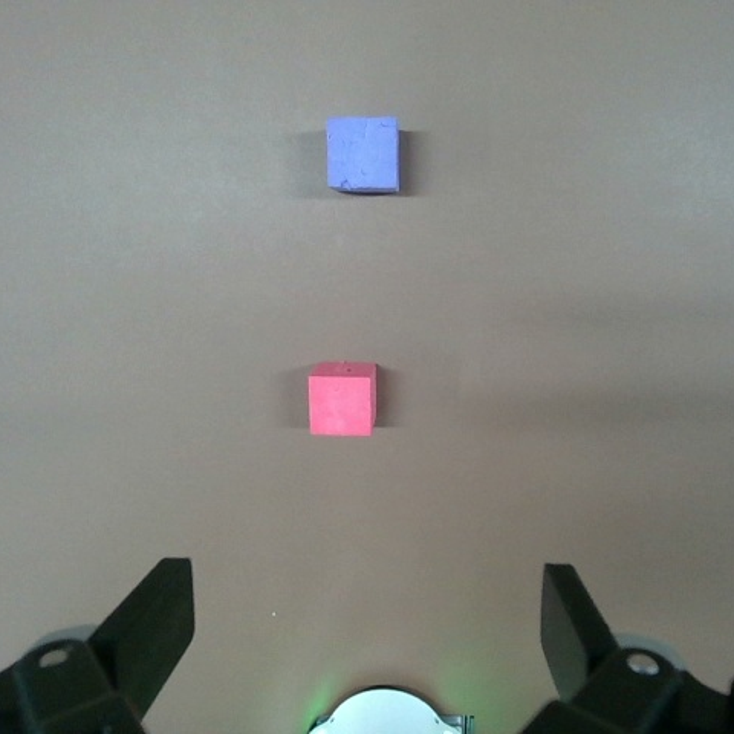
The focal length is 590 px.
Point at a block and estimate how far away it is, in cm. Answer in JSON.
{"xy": [361, 144], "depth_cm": 51.7}
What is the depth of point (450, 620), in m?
0.687
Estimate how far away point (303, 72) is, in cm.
55.7
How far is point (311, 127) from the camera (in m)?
0.569
